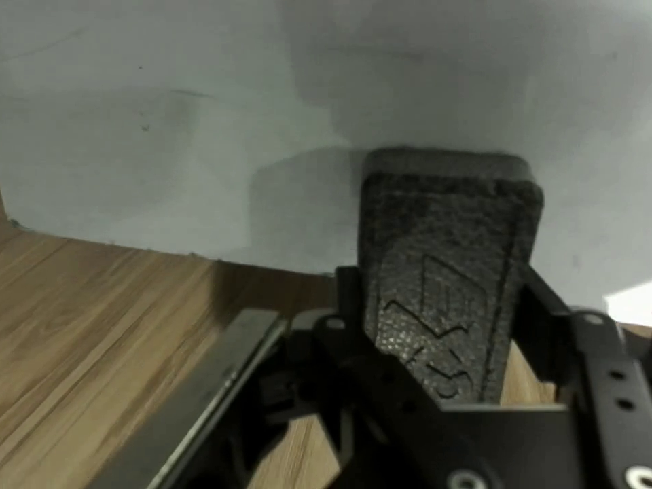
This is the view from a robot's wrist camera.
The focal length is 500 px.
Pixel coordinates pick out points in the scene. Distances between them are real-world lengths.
[request] Can you measure point (68, 272) to point (494, 183)? Round it.
[reply] Approximately 74 centimeters
[request] Can you measure point (305, 246) to the black eraser at pixel (452, 218)? Round it.
[reply] Approximately 9 centimeters
[request] Can you measure point (232, 193) to point (462, 259)? Round it.
[reply] Approximately 11 centimeters
[request] Can you measure point (193, 125) to point (606, 401)? Round it.
[reply] Approximately 16 centimeters
